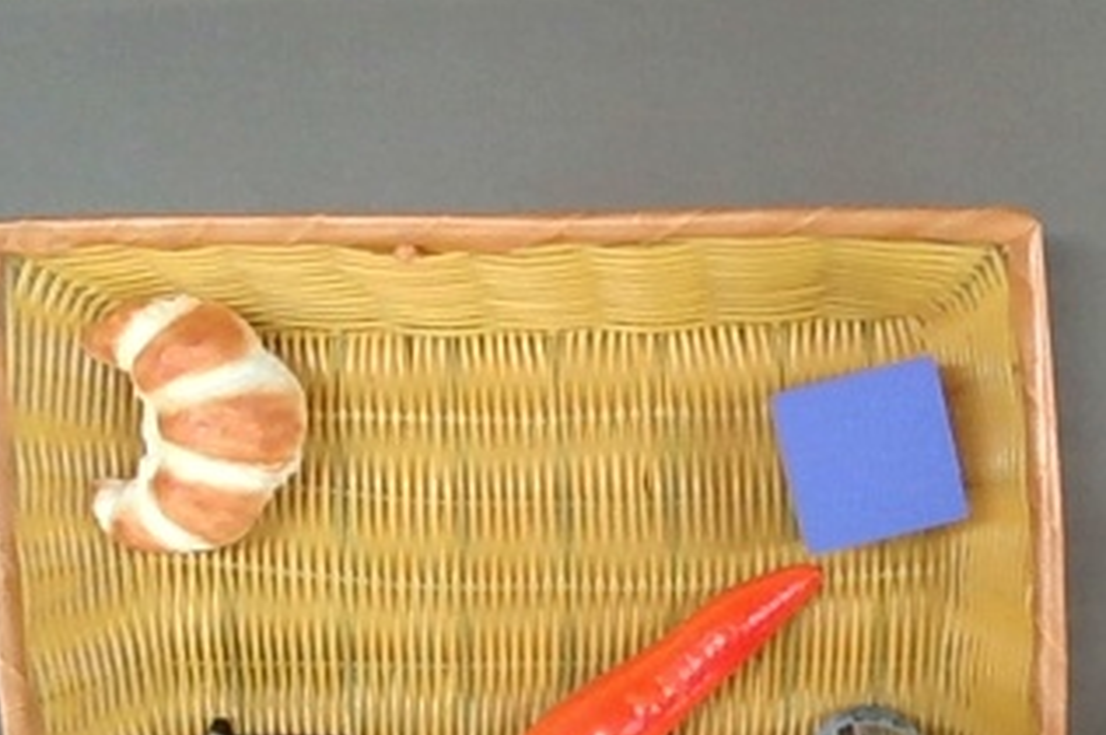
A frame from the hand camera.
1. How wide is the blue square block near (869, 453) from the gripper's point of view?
Roughly 0.060 meters.
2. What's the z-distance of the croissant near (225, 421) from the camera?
Roughly 0.505 meters.
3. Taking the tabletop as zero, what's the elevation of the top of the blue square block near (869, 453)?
Its top is 0.068 meters up.
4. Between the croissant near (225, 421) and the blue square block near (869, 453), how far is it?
I get 0.240 meters.
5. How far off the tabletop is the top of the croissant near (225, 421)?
Its top is 0.053 meters up.
